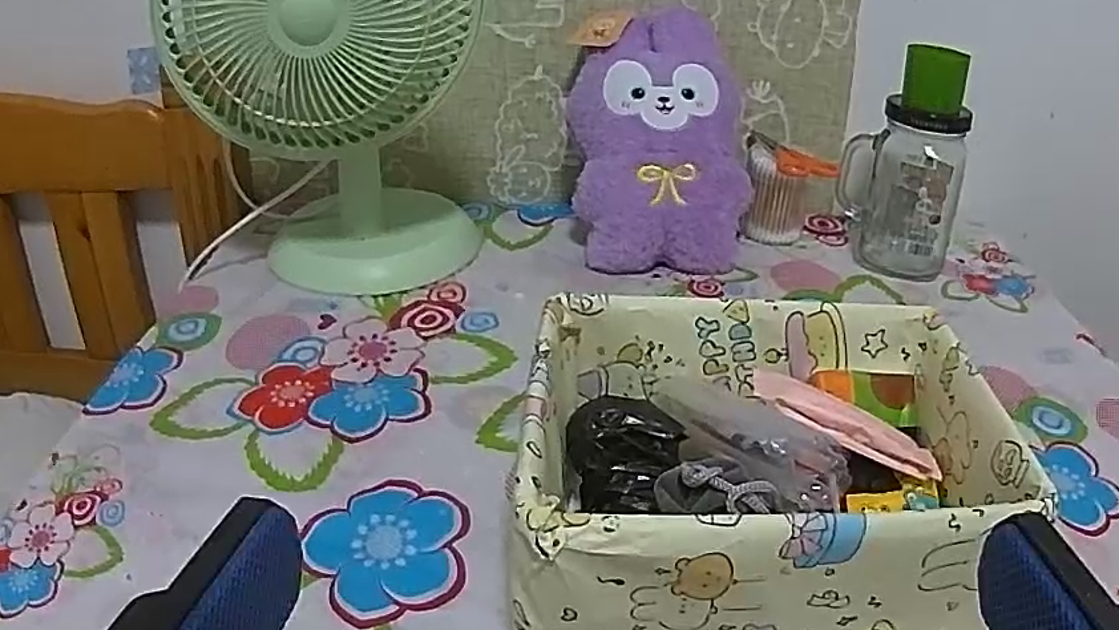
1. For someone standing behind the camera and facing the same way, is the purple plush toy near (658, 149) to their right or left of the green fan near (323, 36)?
Right.
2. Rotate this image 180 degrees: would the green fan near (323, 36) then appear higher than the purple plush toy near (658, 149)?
No.
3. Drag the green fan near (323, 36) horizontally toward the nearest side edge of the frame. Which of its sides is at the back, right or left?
Right.
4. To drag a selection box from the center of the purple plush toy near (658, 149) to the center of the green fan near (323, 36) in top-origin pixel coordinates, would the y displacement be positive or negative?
Negative.
